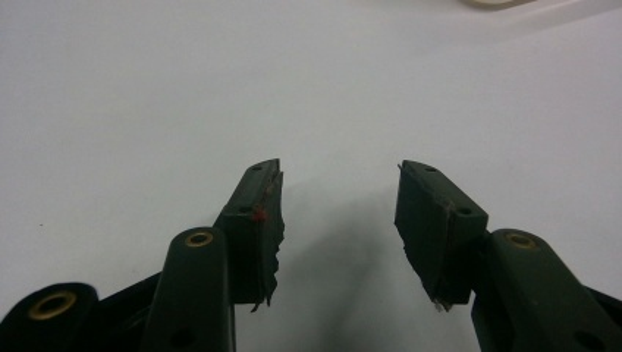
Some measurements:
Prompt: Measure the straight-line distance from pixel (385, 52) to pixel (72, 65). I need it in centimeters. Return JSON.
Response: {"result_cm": 19.4}

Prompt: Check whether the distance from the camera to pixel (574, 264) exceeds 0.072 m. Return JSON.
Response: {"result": true}

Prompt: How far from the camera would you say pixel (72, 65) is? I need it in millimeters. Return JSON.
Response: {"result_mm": 197}

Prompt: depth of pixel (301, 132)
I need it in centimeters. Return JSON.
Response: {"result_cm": 15.9}

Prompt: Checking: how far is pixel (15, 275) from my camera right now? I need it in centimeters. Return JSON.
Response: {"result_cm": 12.3}

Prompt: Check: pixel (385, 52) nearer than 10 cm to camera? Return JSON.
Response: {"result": false}

